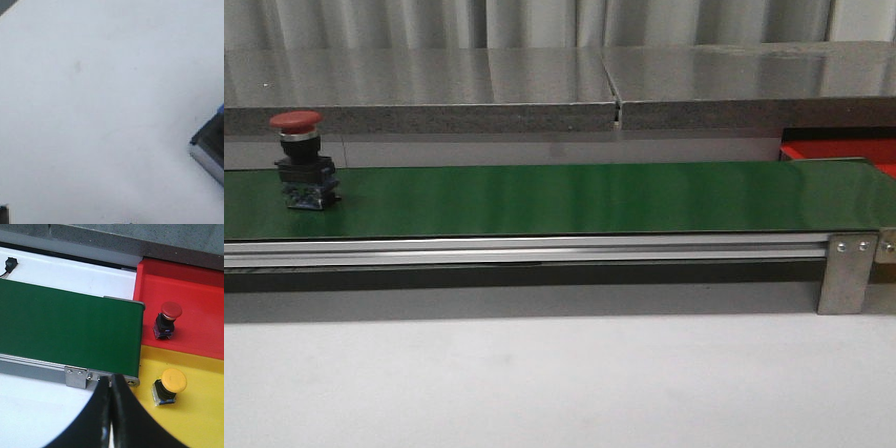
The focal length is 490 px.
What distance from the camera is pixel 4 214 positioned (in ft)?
0.37

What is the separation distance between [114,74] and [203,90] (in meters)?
0.03

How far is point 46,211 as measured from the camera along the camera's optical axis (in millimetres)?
176

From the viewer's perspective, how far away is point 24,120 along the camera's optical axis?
0.18 m

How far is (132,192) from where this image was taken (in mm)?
176

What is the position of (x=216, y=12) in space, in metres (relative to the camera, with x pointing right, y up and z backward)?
(0.040, 0.039, -0.190)

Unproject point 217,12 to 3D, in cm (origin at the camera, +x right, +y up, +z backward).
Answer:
(4.1, 3.9, -19.0)

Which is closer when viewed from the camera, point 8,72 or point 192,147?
point 192,147

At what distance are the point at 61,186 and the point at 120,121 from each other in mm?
31

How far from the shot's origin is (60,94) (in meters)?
0.19

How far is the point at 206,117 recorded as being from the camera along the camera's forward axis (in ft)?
0.59

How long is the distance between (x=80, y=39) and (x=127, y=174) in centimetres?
5.5

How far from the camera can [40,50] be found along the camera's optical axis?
19.1cm

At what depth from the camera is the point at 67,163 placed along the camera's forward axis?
0.18 metres

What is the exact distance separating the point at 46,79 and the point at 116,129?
0.03 metres

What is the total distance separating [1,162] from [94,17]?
0.07 m

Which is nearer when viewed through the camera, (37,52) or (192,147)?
(192,147)

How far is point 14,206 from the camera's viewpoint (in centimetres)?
17.7

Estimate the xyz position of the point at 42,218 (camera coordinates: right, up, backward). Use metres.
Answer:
(-0.024, -0.037, -0.176)

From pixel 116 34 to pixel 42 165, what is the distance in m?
0.06
